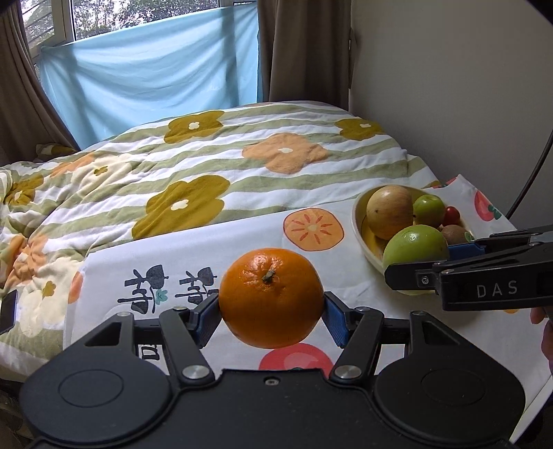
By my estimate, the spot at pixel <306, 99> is 54 in from the camera.
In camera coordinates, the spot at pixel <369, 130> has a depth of 38 in.
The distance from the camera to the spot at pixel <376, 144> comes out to 34 in.
